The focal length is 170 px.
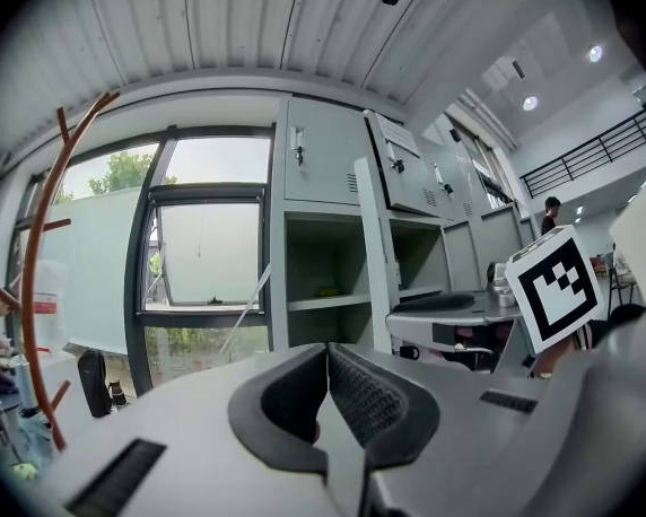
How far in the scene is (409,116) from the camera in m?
1.308

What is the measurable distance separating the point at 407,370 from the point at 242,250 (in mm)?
1236

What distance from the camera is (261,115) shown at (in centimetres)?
115.9

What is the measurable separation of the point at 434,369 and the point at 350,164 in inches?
20.99

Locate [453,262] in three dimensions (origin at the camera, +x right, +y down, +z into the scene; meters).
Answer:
(0.460, 0.013, 0.515)

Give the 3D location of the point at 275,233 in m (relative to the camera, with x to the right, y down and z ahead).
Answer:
(-0.107, -0.057, 0.371)

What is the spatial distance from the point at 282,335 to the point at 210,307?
1.019 meters

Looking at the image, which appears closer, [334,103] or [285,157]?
[285,157]

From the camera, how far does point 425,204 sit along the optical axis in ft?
1.691

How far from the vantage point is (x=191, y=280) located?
106.2cm

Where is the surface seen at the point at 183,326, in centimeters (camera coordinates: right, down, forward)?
(-87.4, 42.2, 85.9)

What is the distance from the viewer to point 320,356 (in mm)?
96

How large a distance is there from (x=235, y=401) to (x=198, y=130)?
6.249 feet

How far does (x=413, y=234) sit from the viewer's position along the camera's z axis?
64.5 cm

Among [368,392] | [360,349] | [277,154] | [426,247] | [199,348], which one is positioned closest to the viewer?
[368,392]

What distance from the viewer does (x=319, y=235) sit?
1.886 ft

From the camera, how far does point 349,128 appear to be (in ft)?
1.681

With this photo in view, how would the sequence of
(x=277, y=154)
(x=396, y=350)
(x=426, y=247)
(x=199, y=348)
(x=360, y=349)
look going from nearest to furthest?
1. (x=360, y=349)
2. (x=396, y=350)
3. (x=277, y=154)
4. (x=426, y=247)
5. (x=199, y=348)

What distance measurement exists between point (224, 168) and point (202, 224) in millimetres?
460

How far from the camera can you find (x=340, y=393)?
8.7 cm

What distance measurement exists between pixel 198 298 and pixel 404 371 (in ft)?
4.588

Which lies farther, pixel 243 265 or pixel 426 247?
pixel 243 265

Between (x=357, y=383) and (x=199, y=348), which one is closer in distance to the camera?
(x=357, y=383)
